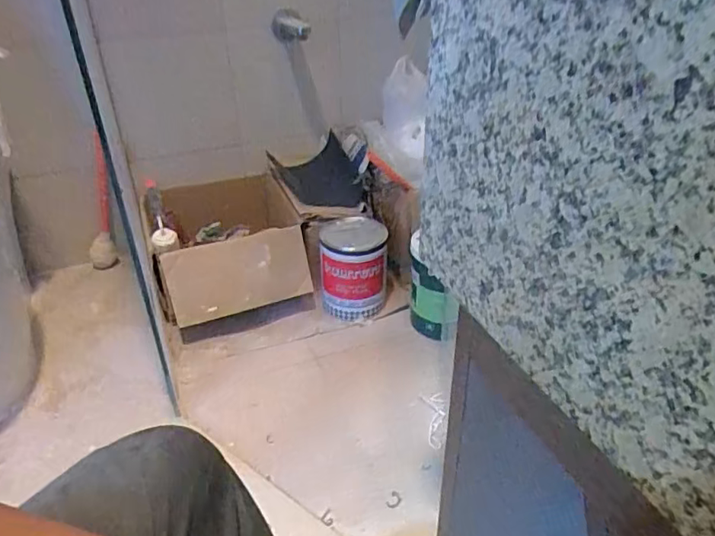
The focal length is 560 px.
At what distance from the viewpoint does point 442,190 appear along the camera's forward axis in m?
0.331

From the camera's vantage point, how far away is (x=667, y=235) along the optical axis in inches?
7.51

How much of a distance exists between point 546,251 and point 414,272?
105.8cm

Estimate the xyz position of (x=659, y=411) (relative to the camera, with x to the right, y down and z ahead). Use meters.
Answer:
(0.114, 0.054, 0.213)

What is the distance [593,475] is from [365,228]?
44.17 inches

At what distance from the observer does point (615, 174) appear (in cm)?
20.6

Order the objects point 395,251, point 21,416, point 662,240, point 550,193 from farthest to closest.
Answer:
point 395,251
point 21,416
point 550,193
point 662,240

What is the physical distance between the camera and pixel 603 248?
0.220 metres

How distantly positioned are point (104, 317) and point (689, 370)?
4.904 ft

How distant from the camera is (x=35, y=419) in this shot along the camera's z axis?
1132 millimetres

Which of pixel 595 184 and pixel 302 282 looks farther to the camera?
pixel 302 282

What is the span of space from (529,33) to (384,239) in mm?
1112

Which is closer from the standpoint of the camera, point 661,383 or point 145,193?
point 661,383

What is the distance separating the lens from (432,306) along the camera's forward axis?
129.9 cm

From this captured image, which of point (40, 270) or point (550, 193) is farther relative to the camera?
point (40, 270)

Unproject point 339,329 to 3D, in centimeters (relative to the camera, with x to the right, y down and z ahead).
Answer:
(-4.4, 15.3, 140.3)

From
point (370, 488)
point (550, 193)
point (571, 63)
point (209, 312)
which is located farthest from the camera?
point (209, 312)

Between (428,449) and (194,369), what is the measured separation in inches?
22.30

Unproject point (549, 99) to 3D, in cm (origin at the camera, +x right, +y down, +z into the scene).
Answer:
(7.8, -6.8, 22.9)

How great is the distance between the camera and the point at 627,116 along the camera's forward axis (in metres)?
0.194

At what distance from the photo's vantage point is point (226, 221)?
1620 millimetres

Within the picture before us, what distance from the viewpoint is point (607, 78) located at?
19.9cm

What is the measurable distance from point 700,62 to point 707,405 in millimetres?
111
